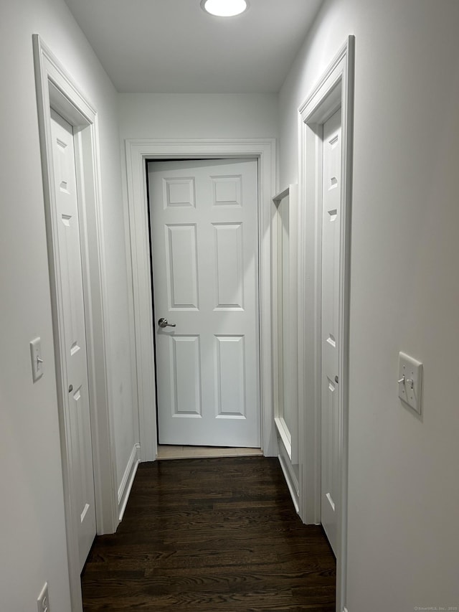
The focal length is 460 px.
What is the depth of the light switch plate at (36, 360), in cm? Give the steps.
Endpoints: (34, 338), (38, 380)
True size ~ 12.3 cm
Size in pixels = sqrt((38 - 34)**2 + (380 - 338)**2) = 42 px
Distance from the camera = focal length * true size / size in pixels = 460 * 12.3 / 42 = 134.7 cm
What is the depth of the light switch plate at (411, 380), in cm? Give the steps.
Endpoints: (400, 351), (420, 415)
True size ~ 15.4 cm
Size in pixels = sqrt((420 - 400)**2 + (415 - 351)**2) = 67 px
Distance from the camera = focal length * true size / size in pixels = 460 * 15.4 / 67 = 105.7 cm
